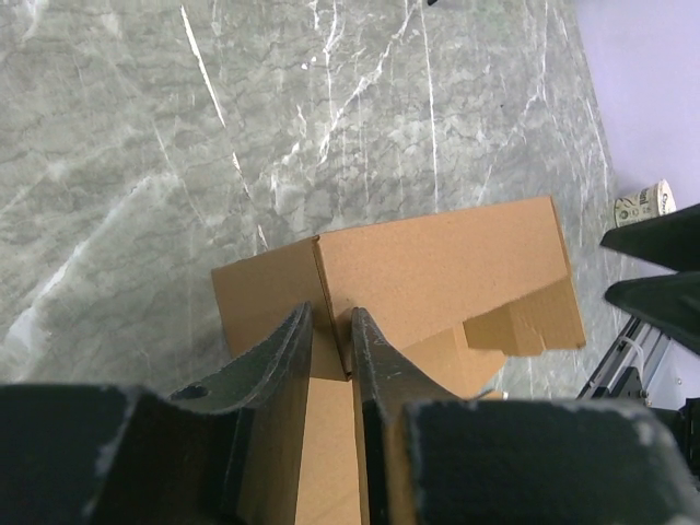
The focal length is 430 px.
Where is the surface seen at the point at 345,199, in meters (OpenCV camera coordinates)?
(-0.002, -0.042, 0.275)

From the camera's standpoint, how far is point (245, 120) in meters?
0.234

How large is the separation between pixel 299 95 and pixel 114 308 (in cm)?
16.1

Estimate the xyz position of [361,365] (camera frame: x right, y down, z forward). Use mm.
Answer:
(3, 22, 93)

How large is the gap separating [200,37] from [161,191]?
88 millimetres

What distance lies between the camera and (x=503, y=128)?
420mm

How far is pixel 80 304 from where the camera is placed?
175 mm

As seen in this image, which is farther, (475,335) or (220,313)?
(475,335)

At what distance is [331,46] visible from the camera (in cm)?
28.3

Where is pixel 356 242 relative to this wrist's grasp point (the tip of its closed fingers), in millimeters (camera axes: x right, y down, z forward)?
(9, -26, 5)

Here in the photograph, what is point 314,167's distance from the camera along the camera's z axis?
0.262 metres

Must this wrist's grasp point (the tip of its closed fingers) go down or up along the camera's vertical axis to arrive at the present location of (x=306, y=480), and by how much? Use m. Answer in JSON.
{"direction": "down", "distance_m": 0.099}

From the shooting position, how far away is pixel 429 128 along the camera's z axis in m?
0.341

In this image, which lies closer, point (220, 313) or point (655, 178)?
point (220, 313)

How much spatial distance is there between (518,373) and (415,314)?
265mm

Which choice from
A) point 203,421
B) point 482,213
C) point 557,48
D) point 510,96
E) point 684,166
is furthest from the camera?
point 684,166

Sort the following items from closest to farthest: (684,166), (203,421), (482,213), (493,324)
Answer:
(203,421)
(482,213)
(493,324)
(684,166)

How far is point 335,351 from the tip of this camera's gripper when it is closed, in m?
0.012

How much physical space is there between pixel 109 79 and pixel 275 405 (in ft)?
0.610

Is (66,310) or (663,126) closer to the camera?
(66,310)

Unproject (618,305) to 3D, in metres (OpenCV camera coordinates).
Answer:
(0.163, 0.024, 0.256)

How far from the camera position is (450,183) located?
35.1 centimetres

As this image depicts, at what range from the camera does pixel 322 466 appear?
9.34 inches

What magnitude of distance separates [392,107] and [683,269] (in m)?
0.236

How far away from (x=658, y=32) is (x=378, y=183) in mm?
542

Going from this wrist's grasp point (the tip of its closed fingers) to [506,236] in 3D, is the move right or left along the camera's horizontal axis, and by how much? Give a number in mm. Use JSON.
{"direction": "right", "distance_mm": 86}

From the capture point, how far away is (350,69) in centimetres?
29.2
